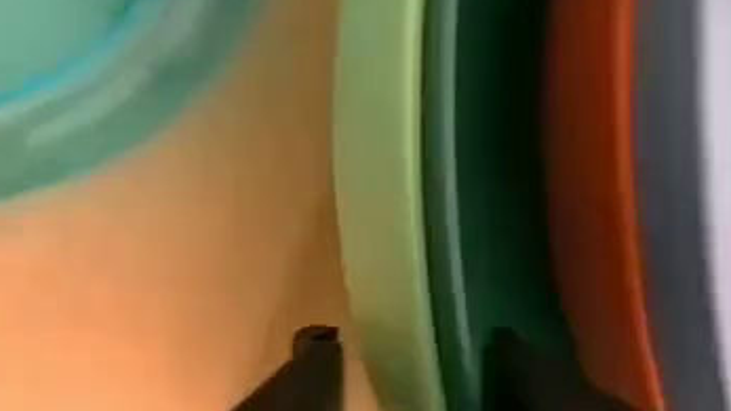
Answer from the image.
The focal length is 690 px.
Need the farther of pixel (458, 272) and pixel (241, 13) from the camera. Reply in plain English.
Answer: Pixel (241, 13), it's more distant.
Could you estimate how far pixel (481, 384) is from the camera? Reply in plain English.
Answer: Roughly 9.6 centimetres from the viewpoint.
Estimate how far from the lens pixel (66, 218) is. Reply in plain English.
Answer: About 14.2 centimetres.
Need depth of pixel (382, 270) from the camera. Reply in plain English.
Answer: Pixel (382, 270) sits about 9.4 centimetres away.
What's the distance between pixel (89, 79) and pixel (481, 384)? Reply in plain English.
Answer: Close to 10.3 centimetres.
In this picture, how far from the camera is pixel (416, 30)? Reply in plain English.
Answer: The depth is 8.8 centimetres.
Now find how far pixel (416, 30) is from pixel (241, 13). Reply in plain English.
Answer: Somewhere around 8.5 centimetres.
